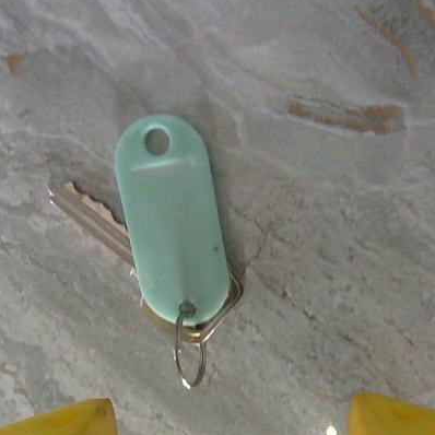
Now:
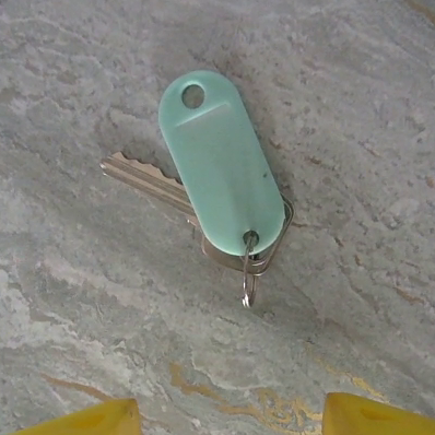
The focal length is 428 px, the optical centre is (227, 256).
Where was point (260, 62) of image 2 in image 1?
[306, 231]
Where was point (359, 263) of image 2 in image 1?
out of view
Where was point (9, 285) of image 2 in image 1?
[15, 390]
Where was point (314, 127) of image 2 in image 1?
[353, 306]
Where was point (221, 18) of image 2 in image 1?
[270, 176]
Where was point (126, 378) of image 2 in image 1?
out of view
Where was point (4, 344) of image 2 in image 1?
out of view
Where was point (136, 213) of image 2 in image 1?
[152, 351]
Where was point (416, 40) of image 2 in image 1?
out of view
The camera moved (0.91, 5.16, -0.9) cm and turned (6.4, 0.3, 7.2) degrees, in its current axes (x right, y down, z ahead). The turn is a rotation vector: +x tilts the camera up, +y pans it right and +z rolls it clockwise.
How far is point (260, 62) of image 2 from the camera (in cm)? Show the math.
In image 1: (306, 231)
Lens distortion: small
Corrected for the turn = (306, 231) rotated by (-6.4, -0.3, -7.2) degrees = (303, 269)
Shift in y = 269 - 62 = 207 px
Pixels from centre = 269 - 256 = 13 px
Depth = (focal length * move down - pixels from centre * move ahead) / shift = (428 * 5.16 - 13 * (-0.9)) / 207 = (2208.48 - (-11.7)) / 207 = 2220.18 / 207 = 10.7 cm
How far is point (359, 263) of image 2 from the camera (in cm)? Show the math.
In image 1: out of view, so can't triangulate
Estimated depth: about 11.2 cm
